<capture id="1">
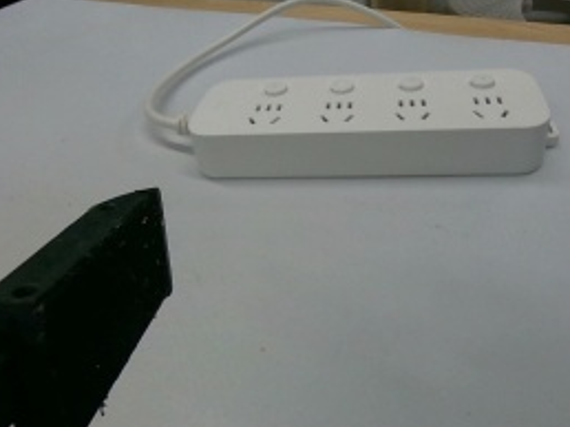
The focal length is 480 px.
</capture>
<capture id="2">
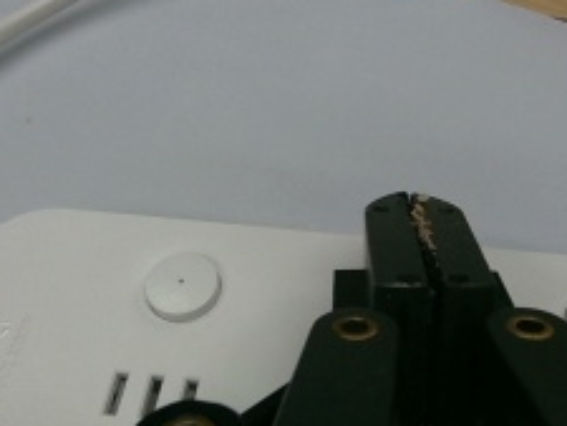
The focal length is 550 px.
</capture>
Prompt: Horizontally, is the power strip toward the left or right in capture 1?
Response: right

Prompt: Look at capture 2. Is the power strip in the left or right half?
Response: left

